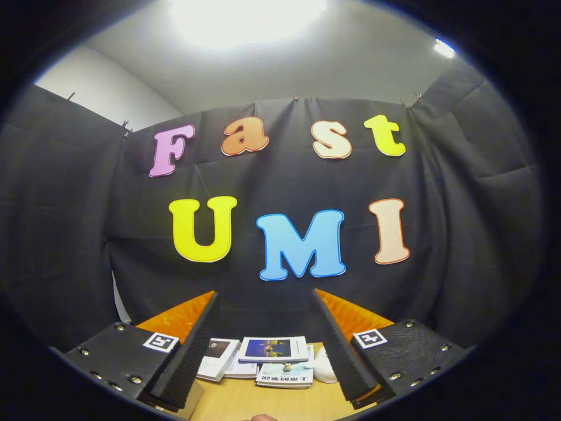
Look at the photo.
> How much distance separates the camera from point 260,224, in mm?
792 mm
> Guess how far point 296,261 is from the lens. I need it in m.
0.745 m
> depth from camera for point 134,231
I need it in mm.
832 mm
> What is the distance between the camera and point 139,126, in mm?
1331 mm
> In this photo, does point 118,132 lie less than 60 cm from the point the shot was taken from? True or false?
false
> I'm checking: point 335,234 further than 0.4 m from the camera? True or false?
true
